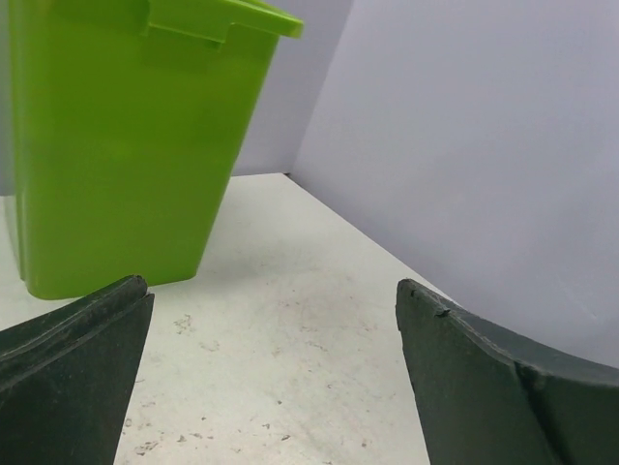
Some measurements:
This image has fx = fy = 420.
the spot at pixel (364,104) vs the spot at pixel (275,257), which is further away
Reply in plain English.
The spot at pixel (364,104), I'd say.
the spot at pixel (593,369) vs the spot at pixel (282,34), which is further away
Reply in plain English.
The spot at pixel (282,34), I'd say.
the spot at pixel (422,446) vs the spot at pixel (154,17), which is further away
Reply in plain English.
The spot at pixel (422,446), I'd say.
